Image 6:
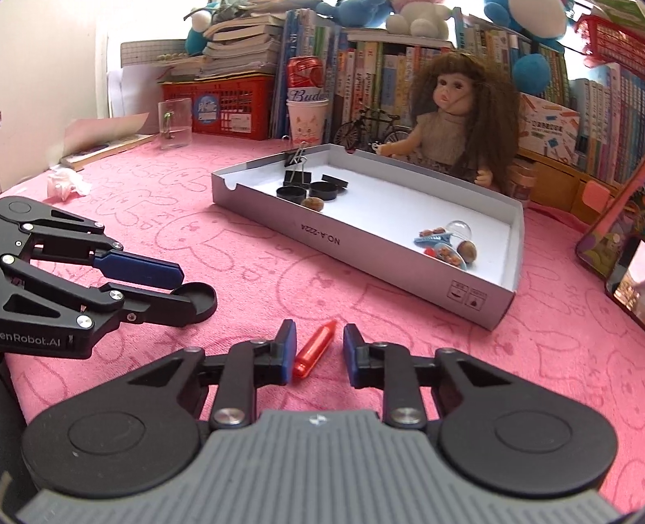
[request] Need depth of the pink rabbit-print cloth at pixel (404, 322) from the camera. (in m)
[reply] About 0.195 meters.
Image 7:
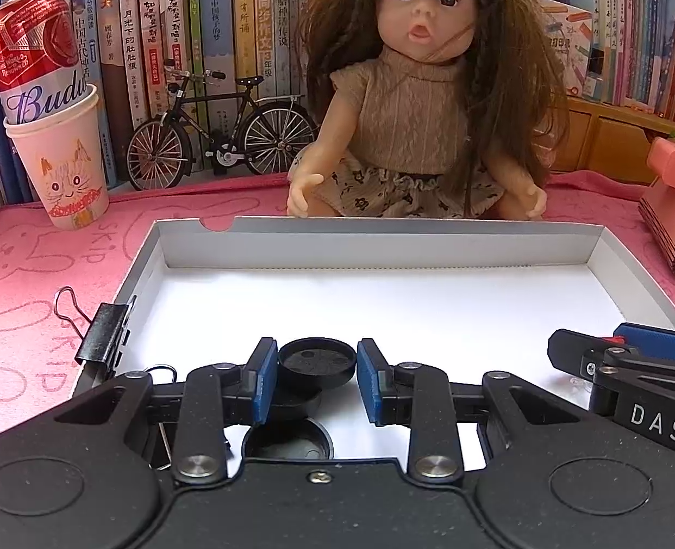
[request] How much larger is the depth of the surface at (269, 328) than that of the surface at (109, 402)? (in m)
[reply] About 0.123 meters.
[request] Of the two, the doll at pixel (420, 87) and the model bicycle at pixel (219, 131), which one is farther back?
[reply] The model bicycle.
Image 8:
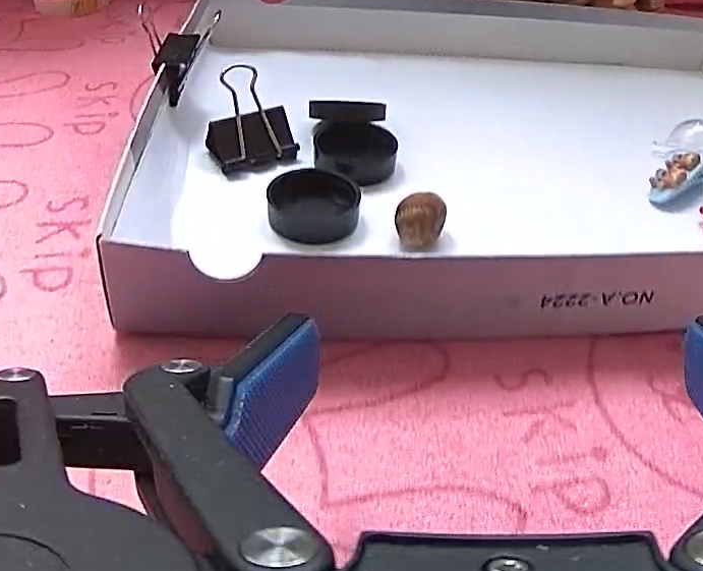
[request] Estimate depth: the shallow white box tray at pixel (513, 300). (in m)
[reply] About 0.224 meters.
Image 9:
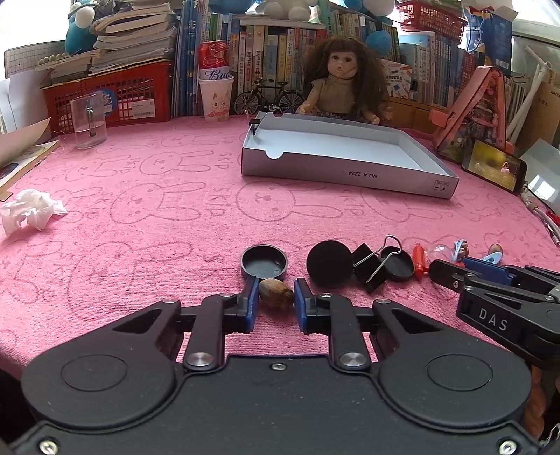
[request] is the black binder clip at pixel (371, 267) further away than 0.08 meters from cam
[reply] Yes.
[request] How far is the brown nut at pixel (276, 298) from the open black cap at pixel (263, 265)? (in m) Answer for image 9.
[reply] About 0.039 meters.
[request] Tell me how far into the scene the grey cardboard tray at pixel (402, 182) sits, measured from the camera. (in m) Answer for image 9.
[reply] About 0.311 meters.
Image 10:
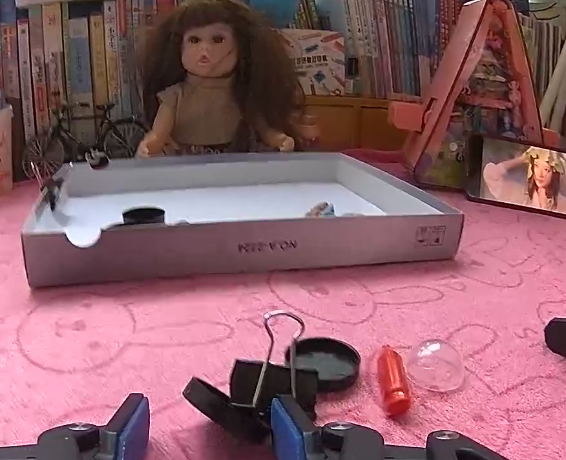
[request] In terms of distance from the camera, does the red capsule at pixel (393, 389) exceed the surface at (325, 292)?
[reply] No.
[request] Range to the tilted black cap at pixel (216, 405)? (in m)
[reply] About 0.146 meters.
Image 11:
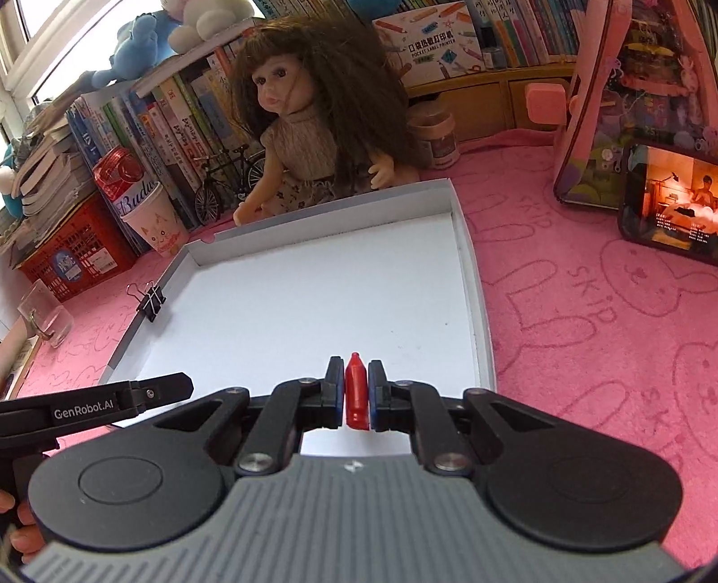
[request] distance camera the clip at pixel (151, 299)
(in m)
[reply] About 0.298 meters.
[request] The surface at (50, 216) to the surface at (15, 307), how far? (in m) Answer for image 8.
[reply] About 0.052 meters.
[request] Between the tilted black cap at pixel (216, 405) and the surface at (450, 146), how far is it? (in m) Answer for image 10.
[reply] About 0.492 meters.
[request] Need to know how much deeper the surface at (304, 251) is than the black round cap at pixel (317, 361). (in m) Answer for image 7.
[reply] About 0.068 meters.
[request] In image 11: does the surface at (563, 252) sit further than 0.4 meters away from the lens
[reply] No.
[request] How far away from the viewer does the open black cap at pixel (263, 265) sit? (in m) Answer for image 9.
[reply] About 0.189 meters.
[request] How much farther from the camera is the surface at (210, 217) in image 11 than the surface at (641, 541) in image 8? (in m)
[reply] 0.402 meters.
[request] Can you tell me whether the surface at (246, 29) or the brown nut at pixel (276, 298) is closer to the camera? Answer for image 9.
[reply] The brown nut at pixel (276, 298).
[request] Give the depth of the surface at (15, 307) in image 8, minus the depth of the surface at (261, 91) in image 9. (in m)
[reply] -0.347 meters.
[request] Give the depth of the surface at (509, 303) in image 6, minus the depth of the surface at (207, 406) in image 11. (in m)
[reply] 0.095 meters.
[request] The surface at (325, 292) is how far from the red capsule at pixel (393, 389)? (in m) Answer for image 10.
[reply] About 0.106 meters.
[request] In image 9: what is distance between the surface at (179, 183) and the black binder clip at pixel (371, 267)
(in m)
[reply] About 0.229 meters.
